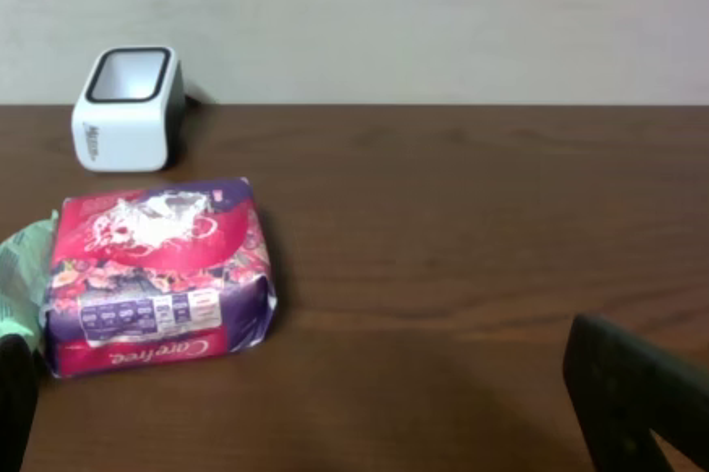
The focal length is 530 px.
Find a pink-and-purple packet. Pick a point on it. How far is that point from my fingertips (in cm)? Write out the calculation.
Where the fingertips would meet: at (286, 374), depth: about 9.5 cm
Pink-and-purple packet: at (159, 291), depth: about 28.1 cm
Ahead = object depth - fingertip depth = 28.1 - 9.5 = 18.6 cm
Right of the fingertips: about -6.8 cm
Down from the fingertips: about 2.4 cm
Total distance = sqrt(ahead^2 + right^2 + down^2) = sqrt(18.6^2 + (-6.8)^2 + 2.4^2) = 19.9 cm
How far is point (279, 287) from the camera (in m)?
0.354
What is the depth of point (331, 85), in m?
0.594
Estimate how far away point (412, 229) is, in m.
0.401
